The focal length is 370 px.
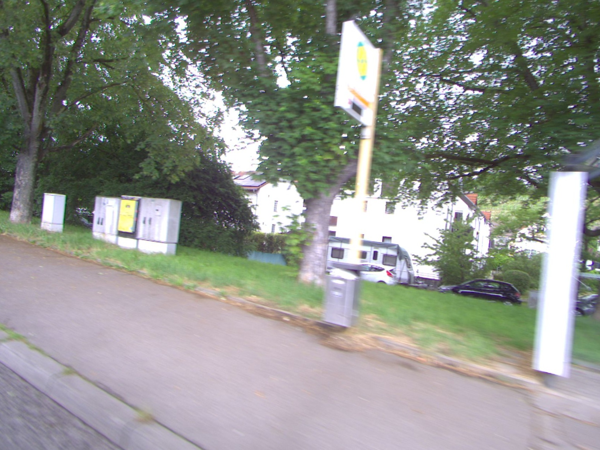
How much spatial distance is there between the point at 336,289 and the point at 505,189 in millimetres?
12464

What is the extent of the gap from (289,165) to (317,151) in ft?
1.97

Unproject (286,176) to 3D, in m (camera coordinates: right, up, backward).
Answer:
(-0.25, 0.87, -7.05)

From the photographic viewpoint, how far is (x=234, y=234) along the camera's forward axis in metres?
18.6

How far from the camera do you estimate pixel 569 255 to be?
3.60 metres

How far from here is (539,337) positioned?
5.74 metres

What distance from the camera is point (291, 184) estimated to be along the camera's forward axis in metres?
6.90

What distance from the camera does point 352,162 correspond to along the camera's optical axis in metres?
7.31

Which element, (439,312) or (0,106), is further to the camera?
(0,106)

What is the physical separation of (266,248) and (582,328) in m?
20.1

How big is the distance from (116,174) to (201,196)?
17.5ft

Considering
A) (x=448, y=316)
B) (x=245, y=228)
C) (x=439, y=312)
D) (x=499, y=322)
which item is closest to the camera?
(x=448, y=316)

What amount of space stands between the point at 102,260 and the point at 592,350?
8977 mm

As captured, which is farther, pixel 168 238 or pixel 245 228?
pixel 245 228

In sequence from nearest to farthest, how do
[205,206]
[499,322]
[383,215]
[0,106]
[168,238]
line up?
[499,322], [168,238], [0,106], [205,206], [383,215]

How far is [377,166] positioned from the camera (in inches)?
275

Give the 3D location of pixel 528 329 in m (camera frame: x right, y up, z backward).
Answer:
(4.13, -1.81, -6.39)

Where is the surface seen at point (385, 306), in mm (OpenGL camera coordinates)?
(1485, -1354, -6288)

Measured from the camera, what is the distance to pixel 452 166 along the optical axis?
14398 mm

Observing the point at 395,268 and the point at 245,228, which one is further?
the point at 395,268

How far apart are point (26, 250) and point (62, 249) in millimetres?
656

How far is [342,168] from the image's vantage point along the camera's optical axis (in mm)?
7100

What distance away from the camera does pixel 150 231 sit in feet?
33.1
